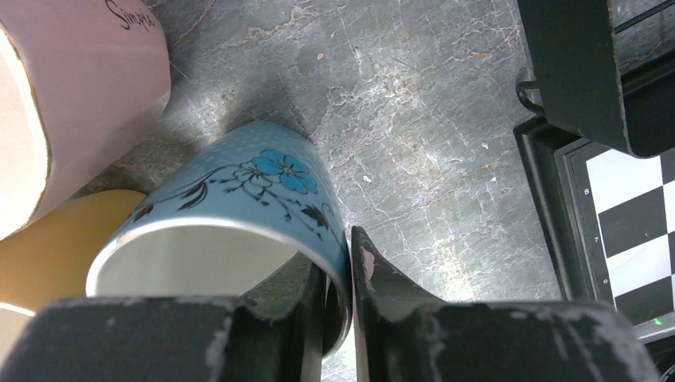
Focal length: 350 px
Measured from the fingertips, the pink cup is 0.101 metres away.
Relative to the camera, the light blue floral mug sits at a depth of 0.093 metres.
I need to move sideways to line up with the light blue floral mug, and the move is 0.025 metres to the left.
